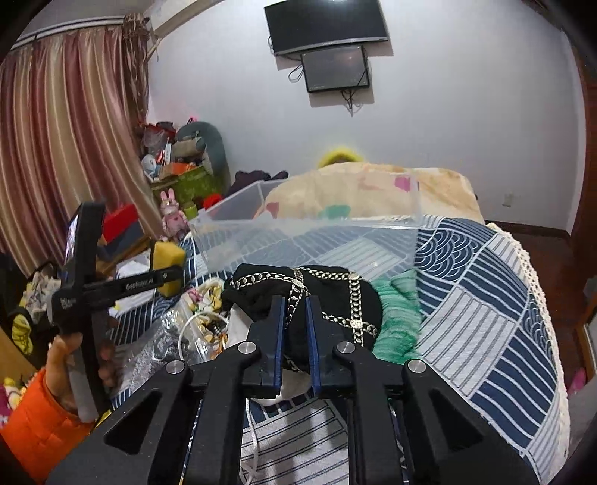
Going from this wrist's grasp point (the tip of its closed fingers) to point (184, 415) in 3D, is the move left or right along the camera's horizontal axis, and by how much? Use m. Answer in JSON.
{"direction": "left", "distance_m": 0.035}

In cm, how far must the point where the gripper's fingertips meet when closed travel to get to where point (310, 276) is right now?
3.4

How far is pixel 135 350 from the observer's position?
19.8 cm

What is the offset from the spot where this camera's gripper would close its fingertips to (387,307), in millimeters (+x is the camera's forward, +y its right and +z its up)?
(19, 66, -5)

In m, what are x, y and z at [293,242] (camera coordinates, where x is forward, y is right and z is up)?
(0.207, 0.002, 0.005)

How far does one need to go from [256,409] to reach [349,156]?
1.522 metres

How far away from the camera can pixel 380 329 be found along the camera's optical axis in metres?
0.136

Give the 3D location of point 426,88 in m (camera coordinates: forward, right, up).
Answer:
(0.957, 0.806, 0.958)

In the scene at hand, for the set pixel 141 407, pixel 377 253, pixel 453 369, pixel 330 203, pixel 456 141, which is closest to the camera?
pixel 141 407

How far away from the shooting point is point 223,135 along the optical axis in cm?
160.1

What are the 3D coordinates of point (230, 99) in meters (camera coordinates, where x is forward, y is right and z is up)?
(1.411, -0.452, 1.104)

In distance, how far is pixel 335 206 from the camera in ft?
2.054

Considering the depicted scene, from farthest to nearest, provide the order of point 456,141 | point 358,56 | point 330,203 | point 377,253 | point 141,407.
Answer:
point 456,141 > point 358,56 > point 330,203 > point 377,253 > point 141,407

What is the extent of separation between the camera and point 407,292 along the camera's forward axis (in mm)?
155

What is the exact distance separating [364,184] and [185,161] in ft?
4.974

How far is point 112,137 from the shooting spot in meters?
1.211

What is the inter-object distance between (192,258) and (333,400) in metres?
0.304

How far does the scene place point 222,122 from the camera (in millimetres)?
1543

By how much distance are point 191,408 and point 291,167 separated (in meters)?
1.659

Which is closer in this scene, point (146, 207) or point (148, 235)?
point (148, 235)

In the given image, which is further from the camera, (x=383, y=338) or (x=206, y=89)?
(x=206, y=89)

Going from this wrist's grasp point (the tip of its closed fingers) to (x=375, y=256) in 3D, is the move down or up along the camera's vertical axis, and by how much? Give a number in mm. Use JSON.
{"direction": "up", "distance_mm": 30}

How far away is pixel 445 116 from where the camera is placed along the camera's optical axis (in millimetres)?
1009

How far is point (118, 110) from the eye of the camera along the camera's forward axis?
1213mm

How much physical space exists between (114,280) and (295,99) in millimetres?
1530

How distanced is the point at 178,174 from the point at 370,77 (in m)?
1.396

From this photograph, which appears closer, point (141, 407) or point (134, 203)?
point (141, 407)
